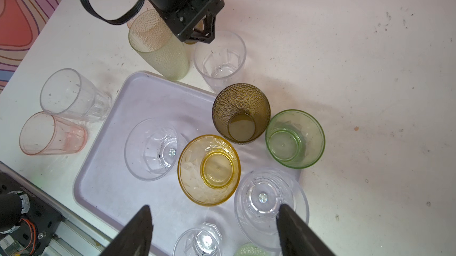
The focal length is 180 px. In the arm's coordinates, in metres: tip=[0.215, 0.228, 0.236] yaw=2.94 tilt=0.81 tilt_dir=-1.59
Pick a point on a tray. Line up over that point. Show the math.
Tray: at (111, 193)
Going straight down, the gripper lands at: (230, 193)
Error right in the picture ~ -0.232 m
Error up in the picture ~ -0.009 m
Picture right, in the arm's axes = (cos(yaw), sin(yaw)) = (cos(2.94), sin(2.94)) = (-0.980, 0.200)
Picture up, in the arm's axes = (-sin(yaw), cos(yaw)) = (-0.200, -0.980)
Move = error right * picture right + error up * picture up = -0.232 * (-0.980, 0.200) + (-0.009) * (-0.200, -0.980) = (0.229, -0.038) m
Goal = tip + move = (0.215, 0.228) + (0.229, -0.038) = (0.444, 0.190) m
Length of the move = sqrt(0.229**2 + (-0.038)**2) = 0.232 m
Lined up to begin with (within 0.02 m)? 0.232 >= 0.02, so no
